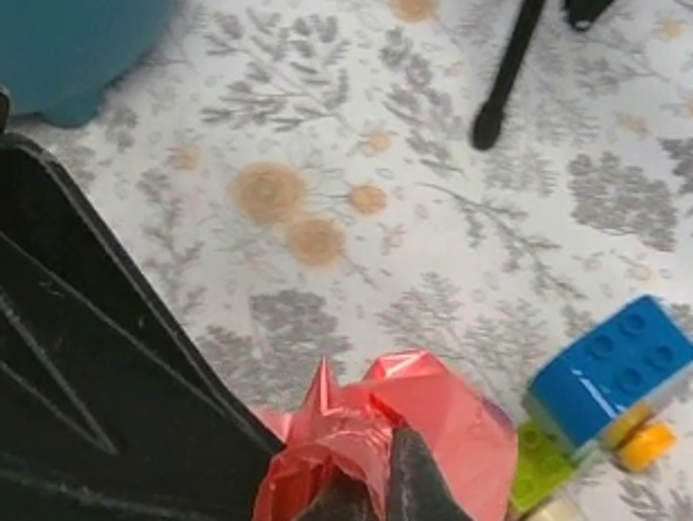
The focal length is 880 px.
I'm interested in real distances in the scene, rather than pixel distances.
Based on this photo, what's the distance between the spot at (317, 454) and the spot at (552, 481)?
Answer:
Approximately 276 mm.
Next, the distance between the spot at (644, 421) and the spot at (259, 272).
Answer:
Approximately 212 mm.
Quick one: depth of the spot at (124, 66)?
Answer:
Approximately 512 mm.
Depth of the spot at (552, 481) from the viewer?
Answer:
Approximately 375 mm.
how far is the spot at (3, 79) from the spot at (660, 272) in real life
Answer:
Approximately 361 mm.
